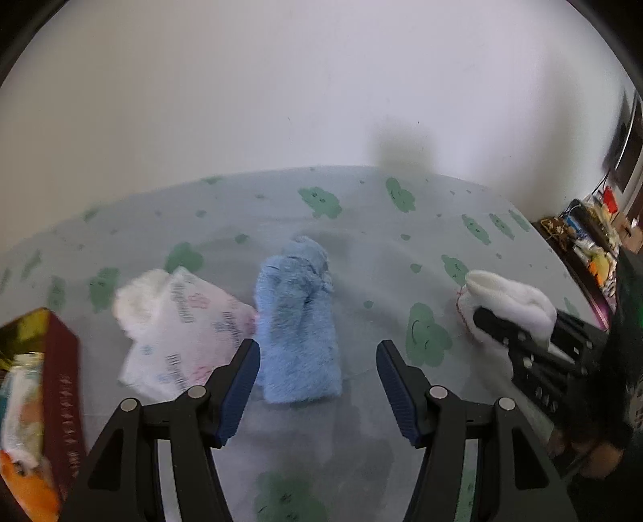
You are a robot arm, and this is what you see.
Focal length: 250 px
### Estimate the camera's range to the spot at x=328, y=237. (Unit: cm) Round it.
27

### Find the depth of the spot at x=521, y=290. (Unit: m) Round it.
0.13

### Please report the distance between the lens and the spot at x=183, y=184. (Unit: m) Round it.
0.31

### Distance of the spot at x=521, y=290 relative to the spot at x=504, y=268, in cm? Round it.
18

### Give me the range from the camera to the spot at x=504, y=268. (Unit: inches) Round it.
11

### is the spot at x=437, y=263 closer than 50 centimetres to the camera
yes

